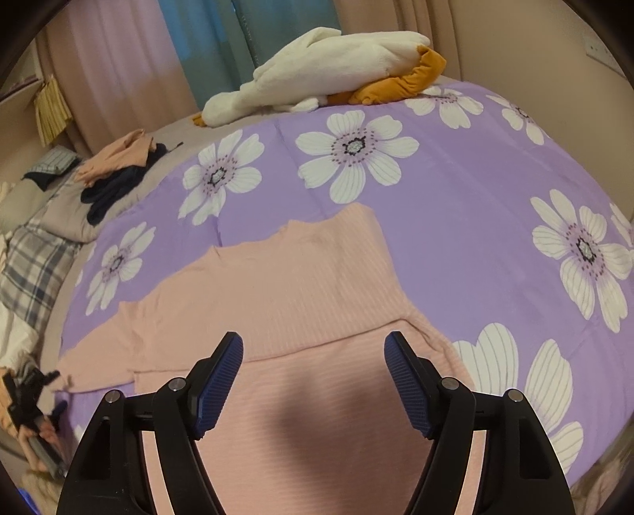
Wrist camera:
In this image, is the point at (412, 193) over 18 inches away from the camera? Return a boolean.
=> false
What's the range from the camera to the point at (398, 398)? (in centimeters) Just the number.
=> 18.0
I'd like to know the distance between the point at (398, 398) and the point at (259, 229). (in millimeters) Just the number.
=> 298
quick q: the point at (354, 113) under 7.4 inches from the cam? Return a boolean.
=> false
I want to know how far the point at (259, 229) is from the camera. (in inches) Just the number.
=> 14.4
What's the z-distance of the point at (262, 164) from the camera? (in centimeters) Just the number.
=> 45.6
